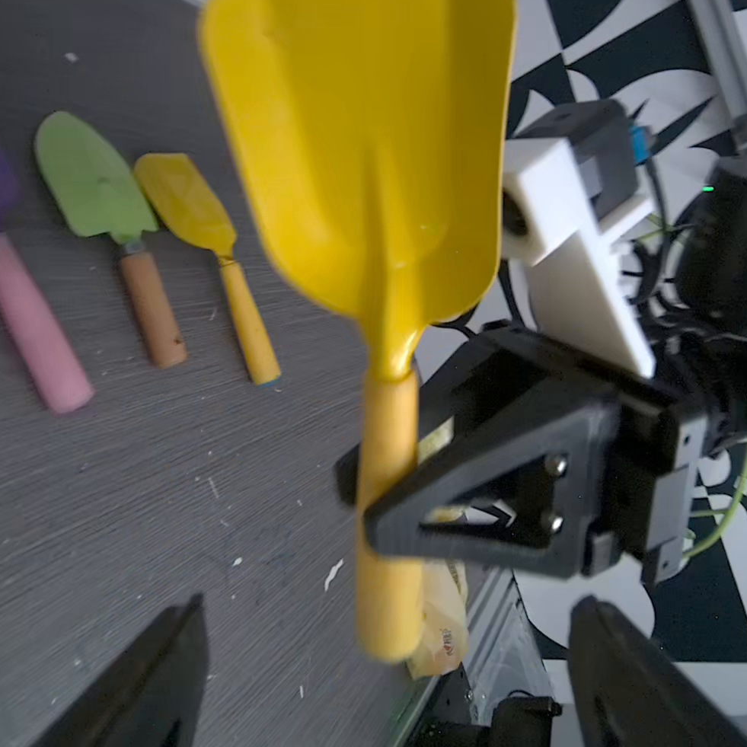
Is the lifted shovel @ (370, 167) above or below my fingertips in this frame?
above
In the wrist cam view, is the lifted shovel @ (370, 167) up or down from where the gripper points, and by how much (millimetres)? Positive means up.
68
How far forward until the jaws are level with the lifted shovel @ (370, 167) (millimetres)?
76
